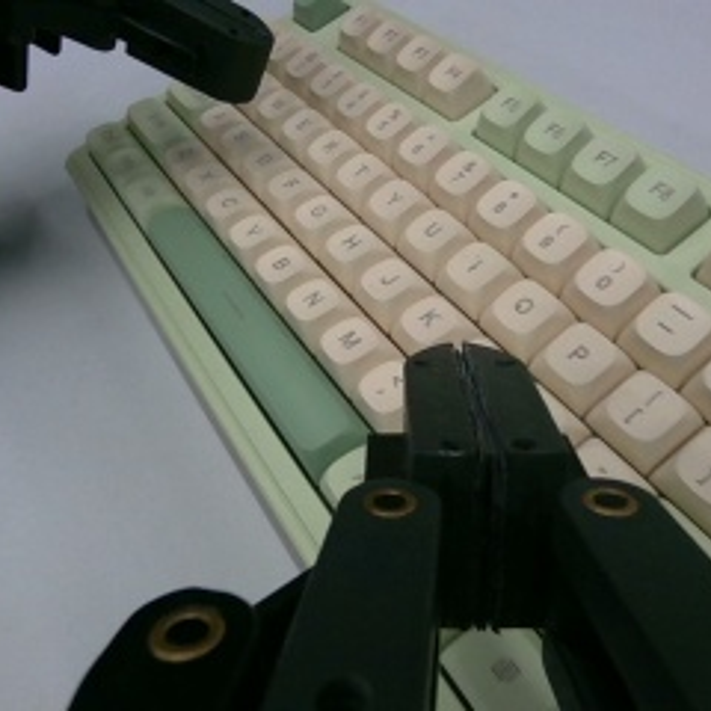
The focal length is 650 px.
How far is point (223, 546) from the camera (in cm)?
17.0
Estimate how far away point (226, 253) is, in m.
0.202
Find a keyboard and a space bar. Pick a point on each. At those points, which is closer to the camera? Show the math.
Keyboard: at (354, 220), depth ≈ 19.1 cm
Space bar: at (318, 422), depth ≈ 15.5 cm
Compare the depths: 15.5 < 19.1
Closer to the camera: space bar
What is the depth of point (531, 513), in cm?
7.4
